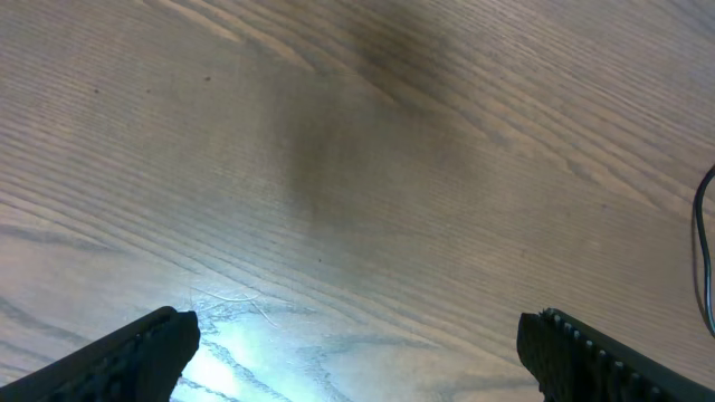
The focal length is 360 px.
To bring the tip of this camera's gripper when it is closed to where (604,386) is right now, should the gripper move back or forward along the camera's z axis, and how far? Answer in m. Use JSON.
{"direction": "back", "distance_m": 0.024}

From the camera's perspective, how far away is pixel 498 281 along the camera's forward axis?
1.025 feet

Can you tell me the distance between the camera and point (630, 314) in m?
0.33

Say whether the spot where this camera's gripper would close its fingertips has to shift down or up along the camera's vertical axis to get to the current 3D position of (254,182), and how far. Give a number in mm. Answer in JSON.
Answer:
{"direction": "up", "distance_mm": 49}

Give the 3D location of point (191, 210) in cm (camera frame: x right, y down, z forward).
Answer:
(-12.8, 0.7, 27.5)

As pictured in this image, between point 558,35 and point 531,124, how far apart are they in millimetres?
93

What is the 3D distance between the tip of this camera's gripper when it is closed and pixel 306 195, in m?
0.20

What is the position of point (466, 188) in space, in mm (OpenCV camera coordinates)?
(92, -12, 314)

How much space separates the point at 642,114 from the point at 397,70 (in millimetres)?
248

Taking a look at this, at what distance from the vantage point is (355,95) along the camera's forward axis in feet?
0.99

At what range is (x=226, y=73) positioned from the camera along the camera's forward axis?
0.940 ft

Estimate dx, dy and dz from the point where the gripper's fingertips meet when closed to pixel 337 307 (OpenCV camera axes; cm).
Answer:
(-1.7, 5.0, 19.3)

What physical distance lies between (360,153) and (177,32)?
0.565 feet

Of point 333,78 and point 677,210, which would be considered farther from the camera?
point 677,210

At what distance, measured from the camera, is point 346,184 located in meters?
0.30

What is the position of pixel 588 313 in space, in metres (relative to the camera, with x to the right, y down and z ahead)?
(0.206, 0.101, 0.325)

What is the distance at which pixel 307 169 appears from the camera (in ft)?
0.96

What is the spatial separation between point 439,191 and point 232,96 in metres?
0.18

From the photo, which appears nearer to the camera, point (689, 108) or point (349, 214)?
point (349, 214)

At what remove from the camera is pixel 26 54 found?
262 mm

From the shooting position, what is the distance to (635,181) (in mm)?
342

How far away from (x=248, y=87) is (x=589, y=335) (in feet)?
0.92

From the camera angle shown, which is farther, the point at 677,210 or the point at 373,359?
the point at 677,210

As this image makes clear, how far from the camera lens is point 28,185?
10.10 inches

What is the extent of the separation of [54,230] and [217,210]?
0.11 metres
